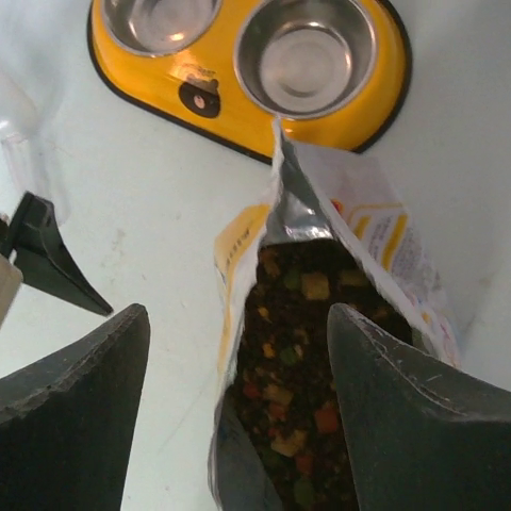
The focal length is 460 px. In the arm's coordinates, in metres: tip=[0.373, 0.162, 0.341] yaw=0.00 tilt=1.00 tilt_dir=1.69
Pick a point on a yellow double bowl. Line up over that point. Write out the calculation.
Yellow double bowl: pixel (226, 64)
Going straight down, the gripper lands at: (290, 307)
Gap right in the image ~ -0.068 m
Gap up in the image ~ 0.245 m
Image right, in the arm's axes = (cos(yaw), sin(yaw)) = (cos(0.00), sin(0.00)) = (1.000, 0.000)
Image up, in the arm's axes = (-sin(yaw), cos(yaw)) = (0.000, 1.000)
Move = gap right * image right + gap up * image up = -0.068 * (1.000, 0.000) + 0.245 * (0.000, 1.000) = (-0.068, 0.245) m
Goal = tip + move = (0.373, 0.162) + (-0.068, 0.245) = (0.305, 0.407) m
Distance to move = sqrt((-0.068)**2 + 0.245**2) = 0.254 m
Lined up to begin with (within 0.02 m)? 0.254 >= 0.02, so no
